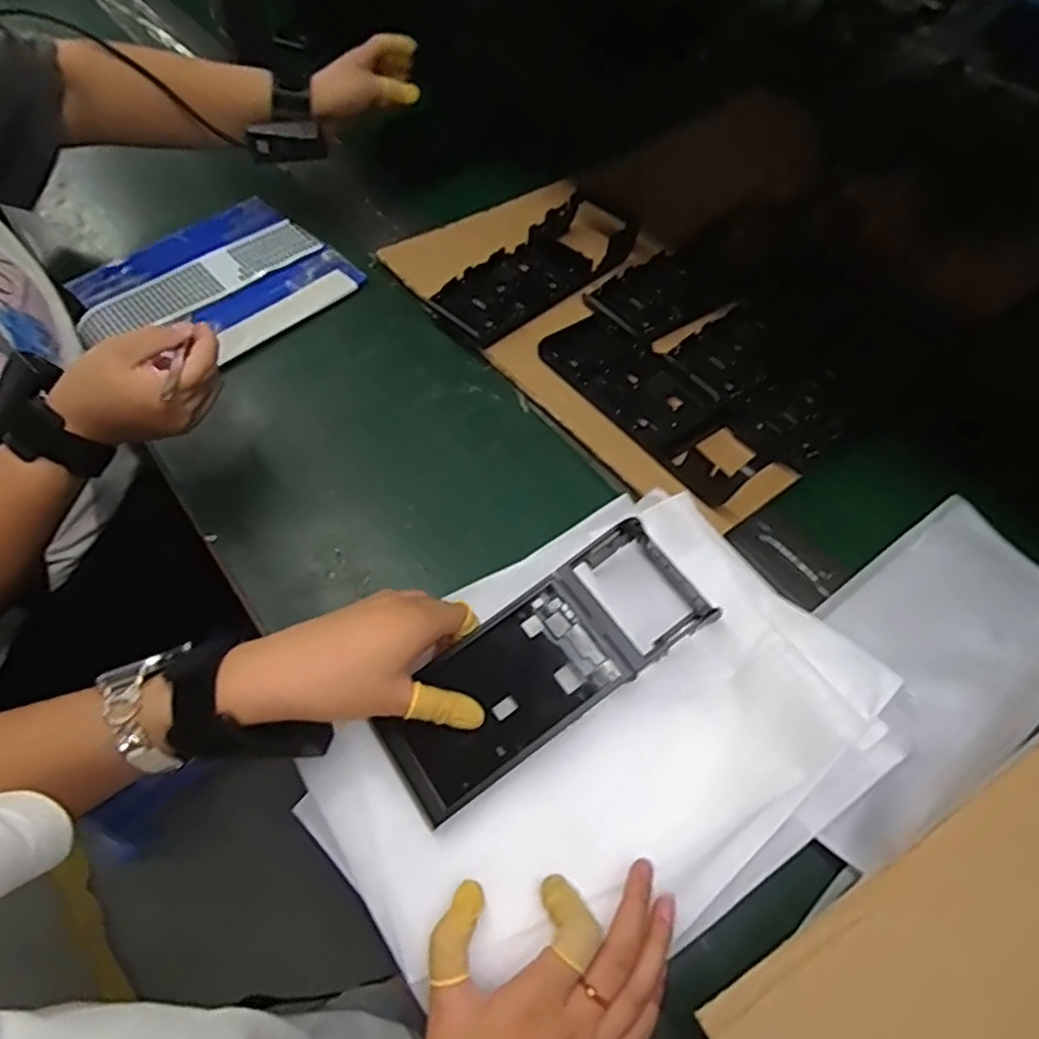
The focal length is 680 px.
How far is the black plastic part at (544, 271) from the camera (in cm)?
62.6
